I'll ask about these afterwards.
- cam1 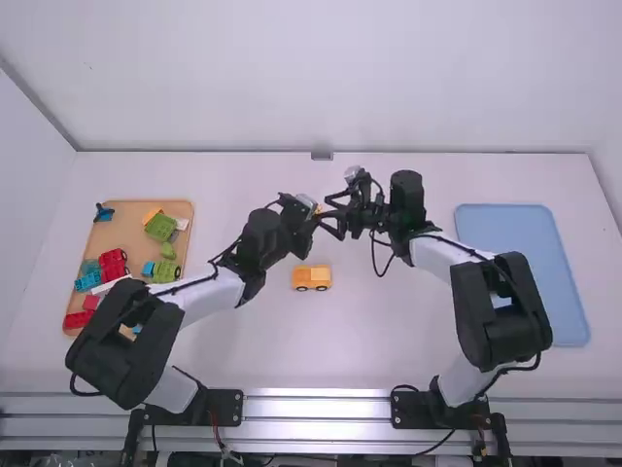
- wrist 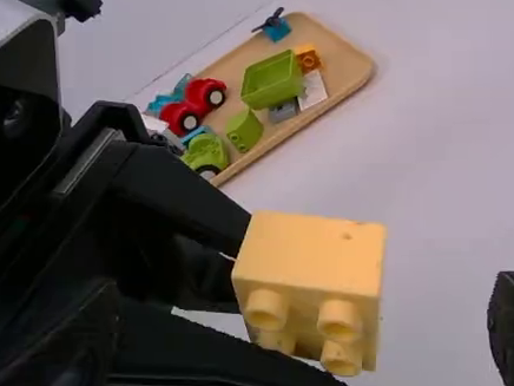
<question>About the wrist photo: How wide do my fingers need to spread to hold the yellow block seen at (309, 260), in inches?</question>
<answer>approximately 1.3 in</answer>
